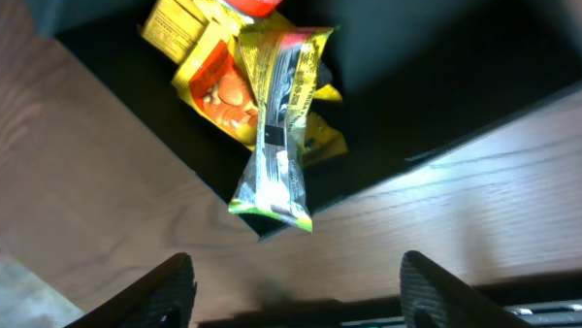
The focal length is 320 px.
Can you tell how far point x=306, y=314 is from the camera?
approx. 40.3 cm
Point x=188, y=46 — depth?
approx. 20.9 cm
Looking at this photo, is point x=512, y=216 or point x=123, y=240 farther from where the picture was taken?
point x=123, y=240
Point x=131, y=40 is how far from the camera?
approx. 21.4 cm
